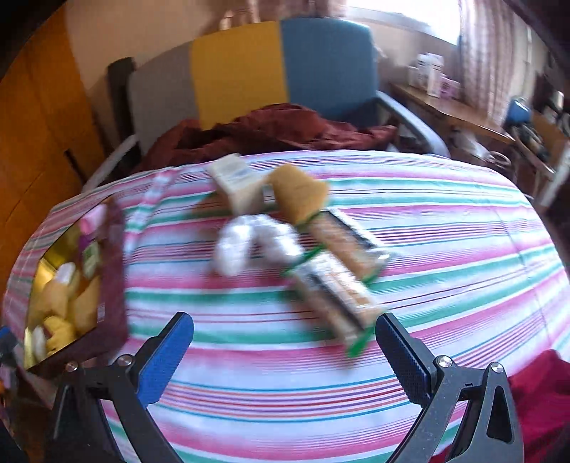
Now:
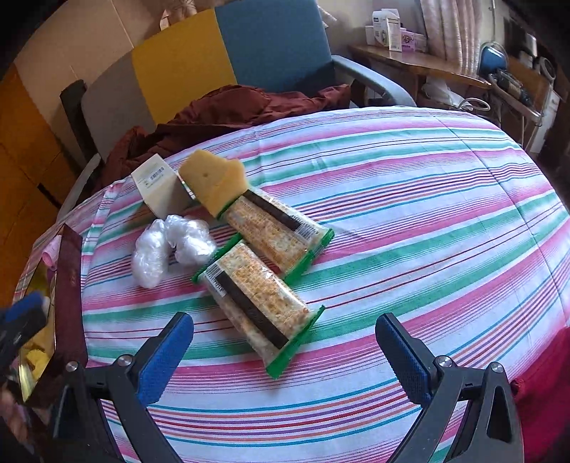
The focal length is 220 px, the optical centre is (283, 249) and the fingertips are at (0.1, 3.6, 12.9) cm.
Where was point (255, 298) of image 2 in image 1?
[342, 295]
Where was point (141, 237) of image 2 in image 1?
[224, 228]
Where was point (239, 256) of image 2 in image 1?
[328, 261]
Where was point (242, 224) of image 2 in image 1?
[326, 237]
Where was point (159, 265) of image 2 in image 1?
[242, 257]
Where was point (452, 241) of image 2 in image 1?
[471, 273]
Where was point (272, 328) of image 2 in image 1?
[354, 319]
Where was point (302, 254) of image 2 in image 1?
[372, 268]
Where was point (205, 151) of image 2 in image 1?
[290, 166]
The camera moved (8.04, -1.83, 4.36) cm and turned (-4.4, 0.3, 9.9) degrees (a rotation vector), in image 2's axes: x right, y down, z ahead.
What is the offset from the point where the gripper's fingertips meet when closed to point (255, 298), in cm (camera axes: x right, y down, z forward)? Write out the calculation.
Same point in image 1: (342, 295)
Lens distortion: small
Corrected for the turn = (342, 295) rotated by (4.4, -0.3, -9.9) degrees = (346, 267)
Shift in x = 346 - 255 = 91 px
Pixels from centre = 346 - 283 = 63 px
Depth = (focal length * move right - pixels from centre * move ahead) / shift = (220 * 8.04 - 63 * 4.36) / 91 = (1768.8 - 274.68) / 91 = 1494.12 / 91 = 16.4 cm
Right of the camera ~ -2.2 cm
Down from the camera ~ 3.8 cm
Offset = (right, down, depth) - fingertips = (-2.2, 3.8, 16.4) - (0.1, 3.6, 12.9) = (-2.3, 0.2, 3.5) cm
Would closing now pinch that exact spot? no
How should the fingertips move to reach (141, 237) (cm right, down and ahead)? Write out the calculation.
Same point in image 1: (224, 228)
Lens distortion: too large to triangulate
Depth ~ 19.8 cm
Right of the camera ~ -15.2 cm
Down from the camera ~ -1.3 cm
Offset = (right, down, depth) - fingertips = (-15.2, -1.3, 19.8) - (0.1, 3.6, 12.9) = (-15.3, -4.9, 6.9) cm
Would closing now pinch that exact spot? no
